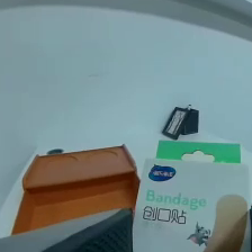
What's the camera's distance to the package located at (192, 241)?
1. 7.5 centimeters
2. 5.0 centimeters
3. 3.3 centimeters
1
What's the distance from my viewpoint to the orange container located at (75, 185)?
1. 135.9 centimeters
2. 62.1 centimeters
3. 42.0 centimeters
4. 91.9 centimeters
3
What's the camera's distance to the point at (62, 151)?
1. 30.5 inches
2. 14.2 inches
1
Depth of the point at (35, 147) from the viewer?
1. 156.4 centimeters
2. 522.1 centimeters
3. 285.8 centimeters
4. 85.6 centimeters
4
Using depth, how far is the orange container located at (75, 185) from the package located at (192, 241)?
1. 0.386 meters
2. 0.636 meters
1
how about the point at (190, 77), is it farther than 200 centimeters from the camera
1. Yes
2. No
2
